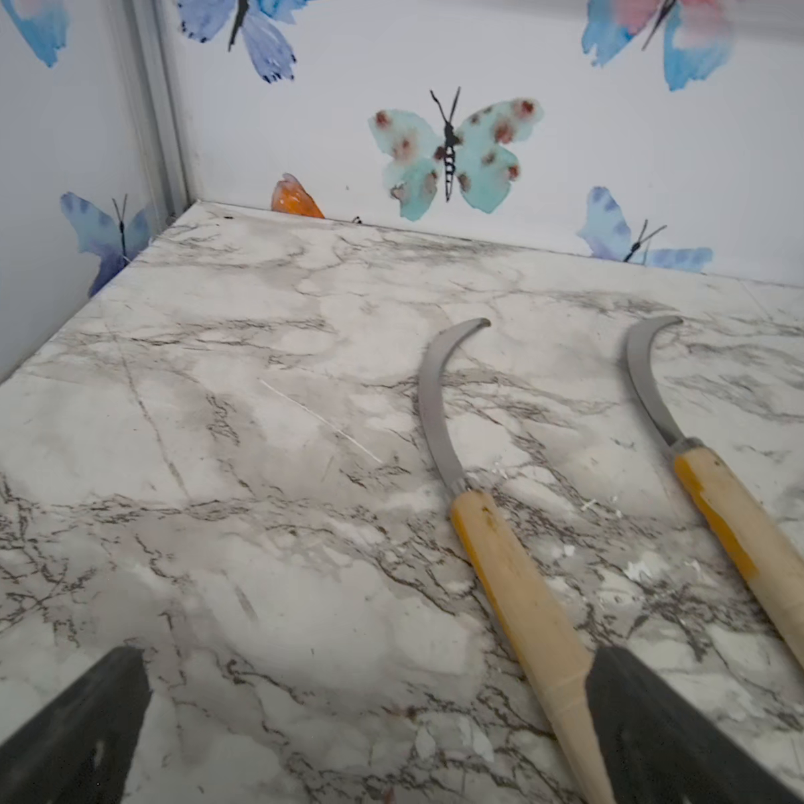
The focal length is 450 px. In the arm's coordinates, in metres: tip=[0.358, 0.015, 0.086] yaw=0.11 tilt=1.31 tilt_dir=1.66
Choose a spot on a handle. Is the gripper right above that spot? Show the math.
Handle: pixel (551, 654)
Where the gripper would land: (343, 764)
Error right in the picture: about 0.071 m
Error up in the picture: about 0.026 m
Picture right, in the arm's axes = (cos(yaw), sin(yaw)) = (cos(0.11), sin(0.11)) = (0.994, 0.110)
Picture up, in the arm's axes = (-sin(yaw), cos(yaw)) = (-0.110, 0.994)
Move = error right * picture right + error up * picture up = 0.071 * (0.994, 0.110) + 0.026 * (-0.110, 0.994) = (0.068, 0.034) m
Target = tip + move = (0.358, 0.015) + (0.068, 0.034) = (0.426, 0.049) m
Distance to move = sqrt(0.068^2 + 0.034^2) = 0.076 m
Lined up (within 0.02 m)? 0.076 >= 0.02, so no
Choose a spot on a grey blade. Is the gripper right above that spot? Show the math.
Grey blade: pixel (449, 339)
Where the gripper would land: (343, 764)
Error right in the picture: about 0.067 m
Error up in the picture: about 0.226 m
Picture right, in the arm's axes = (cos(yaw), sin(yaw)) = (cos(0.11), sin(0.11)) = (0.994, 0.110)
Picture up, in the arm's axes = (-sin(yaw), cos(yaw)) = (-0.110, 0.994)
Move = error right * picture right + error up * picture up = 0.067 * (0.994, 0.110) + 0.226 * (-0.110, 0.994) = (0.042, 0.232) m
Target = tip + move = (0.358, 0.015) + (0.042, 0.232) = (0.400, 0.247) m
Distance to move = sqrt(0.042^2 + 0.232^2) = 0.236 m
Lined up (within 0.02 m)? 0.236 >= 0.02, so no
